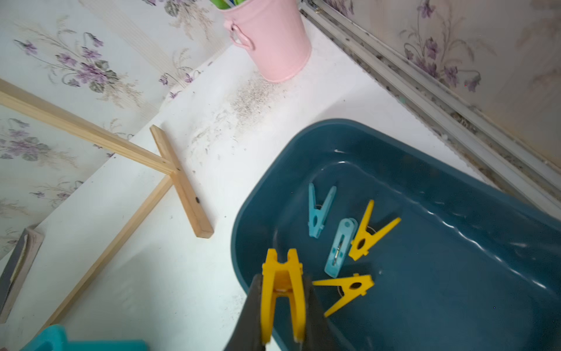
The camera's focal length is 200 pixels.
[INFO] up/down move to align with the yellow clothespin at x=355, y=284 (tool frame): Down 78 mm
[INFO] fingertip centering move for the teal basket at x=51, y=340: Left 215 mm, down 122 mm
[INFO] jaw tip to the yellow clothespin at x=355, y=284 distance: 117 mm
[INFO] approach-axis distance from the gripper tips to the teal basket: 35 mm
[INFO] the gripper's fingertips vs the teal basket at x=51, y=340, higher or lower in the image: Higher
